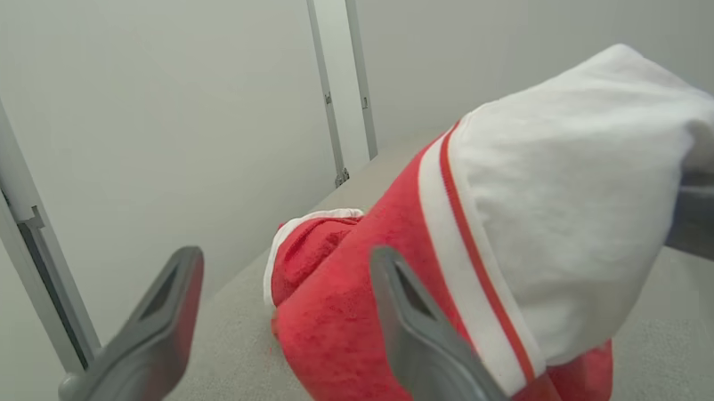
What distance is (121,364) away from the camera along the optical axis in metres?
0.07

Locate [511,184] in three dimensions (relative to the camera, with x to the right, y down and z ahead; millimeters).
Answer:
(51, -5, 152)

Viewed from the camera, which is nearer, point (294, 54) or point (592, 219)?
point (592, 219)

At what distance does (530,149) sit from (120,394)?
13.7 cm

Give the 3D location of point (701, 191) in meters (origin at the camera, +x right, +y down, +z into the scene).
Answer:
(0.104, -0.002, 0.143)

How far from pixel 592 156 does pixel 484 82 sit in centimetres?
102.0

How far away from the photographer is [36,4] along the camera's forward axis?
0.60m

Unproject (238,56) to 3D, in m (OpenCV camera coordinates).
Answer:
(-0.293, -0.358, 1.071)

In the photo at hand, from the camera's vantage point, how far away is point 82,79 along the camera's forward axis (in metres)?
0.67

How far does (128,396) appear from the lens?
6.5cm

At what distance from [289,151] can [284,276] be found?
0.94 meters

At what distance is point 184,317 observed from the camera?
0.09 meters

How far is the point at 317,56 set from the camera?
134.0cm

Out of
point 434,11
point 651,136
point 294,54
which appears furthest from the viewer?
point 294,54

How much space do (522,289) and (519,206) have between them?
0.03 meters

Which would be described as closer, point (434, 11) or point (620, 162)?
point (620, 162)

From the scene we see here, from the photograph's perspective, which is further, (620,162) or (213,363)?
(213,363)

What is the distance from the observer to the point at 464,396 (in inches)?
2.65

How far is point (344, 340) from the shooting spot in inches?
6.16

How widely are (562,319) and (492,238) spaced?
34 millimetres

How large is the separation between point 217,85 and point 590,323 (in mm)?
981

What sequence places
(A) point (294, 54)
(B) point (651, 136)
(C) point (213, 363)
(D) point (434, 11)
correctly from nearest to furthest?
(B) point (651, 136), (C) point (213, 363), (D) point (434, 11), (A) point (294, 54)

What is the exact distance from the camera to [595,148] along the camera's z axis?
14.2 cm
